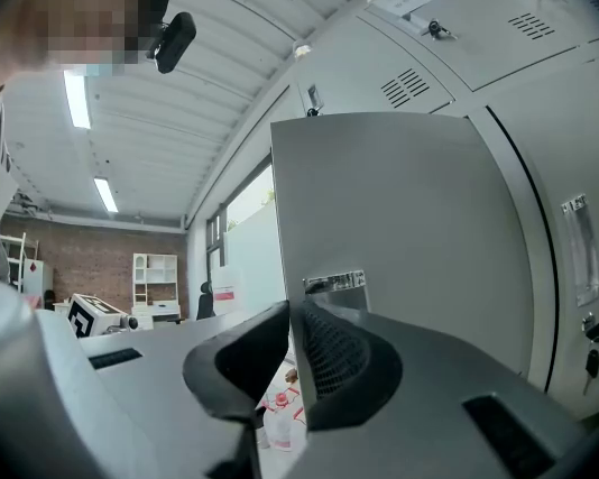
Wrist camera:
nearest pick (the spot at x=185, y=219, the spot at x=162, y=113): The spot at x=162, y=113.
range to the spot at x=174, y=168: 2.08 meters.
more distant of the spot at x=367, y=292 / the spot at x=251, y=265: The spot at x=251, y=265.
